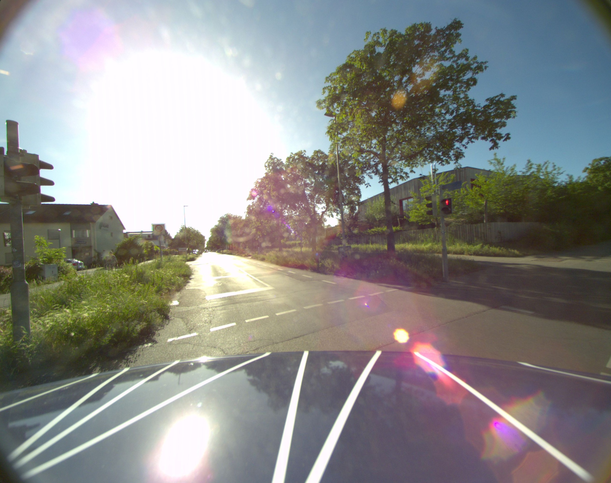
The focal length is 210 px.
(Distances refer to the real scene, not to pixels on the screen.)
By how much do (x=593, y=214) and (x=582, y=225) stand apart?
7.32m

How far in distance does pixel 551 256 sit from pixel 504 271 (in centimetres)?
619

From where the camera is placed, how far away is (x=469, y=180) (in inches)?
869

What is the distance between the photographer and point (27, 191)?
127 inches

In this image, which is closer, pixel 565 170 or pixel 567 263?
pixel 567 263

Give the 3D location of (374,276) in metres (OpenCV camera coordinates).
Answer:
(2.62, 1.28, 8.33)

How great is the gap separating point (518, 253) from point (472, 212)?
16.3ft

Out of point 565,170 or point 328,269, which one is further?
point 565,170

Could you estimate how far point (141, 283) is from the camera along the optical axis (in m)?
7.91

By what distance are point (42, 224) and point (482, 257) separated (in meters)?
47.1

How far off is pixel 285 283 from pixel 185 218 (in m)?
29.0

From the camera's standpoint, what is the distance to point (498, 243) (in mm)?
14584

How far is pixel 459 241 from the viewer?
16.3 meters

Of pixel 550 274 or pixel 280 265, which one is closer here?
pixel 550 274

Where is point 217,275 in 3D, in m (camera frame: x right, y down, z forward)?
(-5.43, 1.95, 13.07)

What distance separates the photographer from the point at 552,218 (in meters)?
18.4

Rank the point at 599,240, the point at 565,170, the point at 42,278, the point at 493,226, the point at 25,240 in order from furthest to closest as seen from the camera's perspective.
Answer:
the point at 25,240
the point at 565,170
the point at 599,240
the point at 493,226
the point at 42,278

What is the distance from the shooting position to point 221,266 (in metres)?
19.1

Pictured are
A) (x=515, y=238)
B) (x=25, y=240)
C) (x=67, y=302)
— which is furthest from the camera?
(x=25, y=240)

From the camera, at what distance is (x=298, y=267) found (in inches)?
516

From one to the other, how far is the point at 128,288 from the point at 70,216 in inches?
1375

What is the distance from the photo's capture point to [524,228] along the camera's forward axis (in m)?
17.2

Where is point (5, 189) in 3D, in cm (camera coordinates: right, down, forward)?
(-407, -73, 290)
